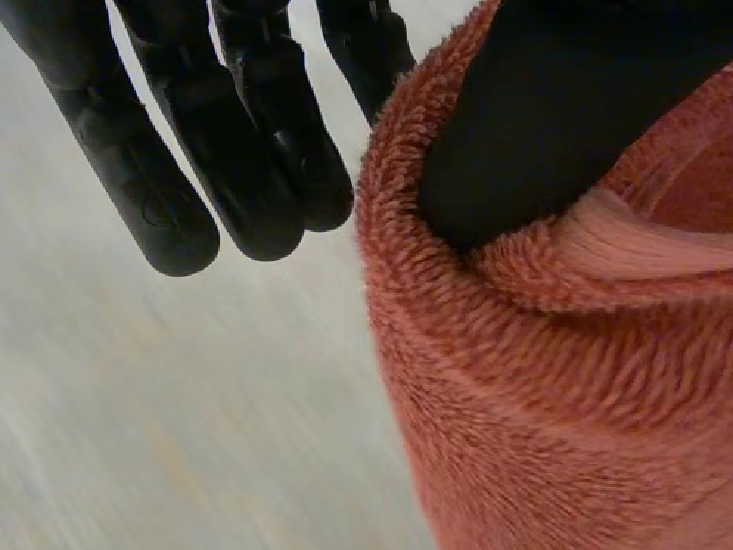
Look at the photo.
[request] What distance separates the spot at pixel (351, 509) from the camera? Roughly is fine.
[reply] 533 mm.
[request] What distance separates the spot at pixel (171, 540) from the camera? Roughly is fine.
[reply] 530 mm.
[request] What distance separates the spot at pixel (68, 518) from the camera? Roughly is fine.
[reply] 540 mm.
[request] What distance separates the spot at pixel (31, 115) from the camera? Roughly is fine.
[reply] 700 mm.
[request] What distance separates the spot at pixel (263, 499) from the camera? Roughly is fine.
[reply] 539 mm.
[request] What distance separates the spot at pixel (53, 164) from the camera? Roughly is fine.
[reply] 673 mm.
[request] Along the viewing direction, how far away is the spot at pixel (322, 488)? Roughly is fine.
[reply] 540 mm.
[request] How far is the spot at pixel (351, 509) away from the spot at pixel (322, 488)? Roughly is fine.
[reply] 33 mm.
